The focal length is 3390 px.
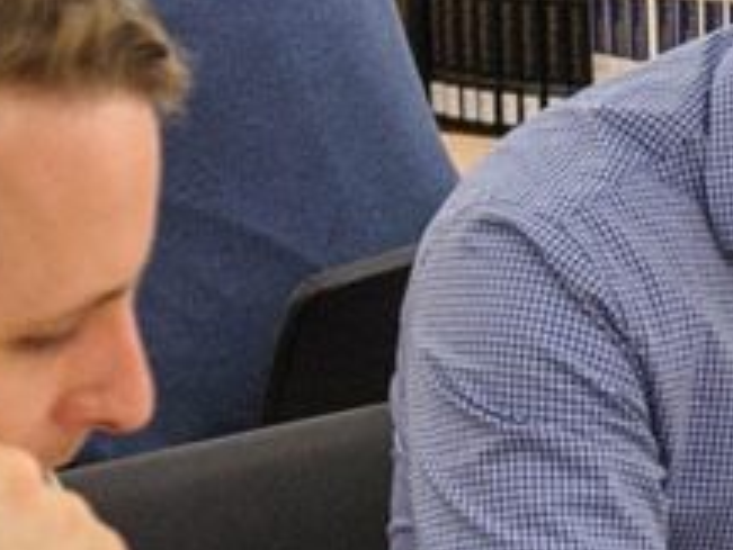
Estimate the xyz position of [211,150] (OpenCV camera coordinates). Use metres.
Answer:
(-0.12, -0.10, 2.67)

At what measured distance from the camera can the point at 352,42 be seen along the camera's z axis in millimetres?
2793

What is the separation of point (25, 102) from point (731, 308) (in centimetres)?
71

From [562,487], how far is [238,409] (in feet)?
3.07

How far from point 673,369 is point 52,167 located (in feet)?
2.15

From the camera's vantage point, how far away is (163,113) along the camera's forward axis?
131cm

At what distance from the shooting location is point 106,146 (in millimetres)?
1260

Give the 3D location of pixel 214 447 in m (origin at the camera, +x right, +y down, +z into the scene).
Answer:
(-0.09, 0.10, 1.92)

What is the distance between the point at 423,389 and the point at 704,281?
178mm

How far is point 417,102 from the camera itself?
2852 millimetres

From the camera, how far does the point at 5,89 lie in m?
1.23

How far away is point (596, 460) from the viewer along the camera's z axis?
69.0 inches

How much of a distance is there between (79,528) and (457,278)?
0.53 m

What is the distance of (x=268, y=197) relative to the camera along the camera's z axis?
8.79ft

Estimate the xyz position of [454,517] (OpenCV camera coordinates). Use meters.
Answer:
(0.04, 0.12, 1.74)

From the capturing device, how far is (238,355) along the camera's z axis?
2.64m

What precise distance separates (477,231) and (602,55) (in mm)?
3021

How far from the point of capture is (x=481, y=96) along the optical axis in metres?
5.02
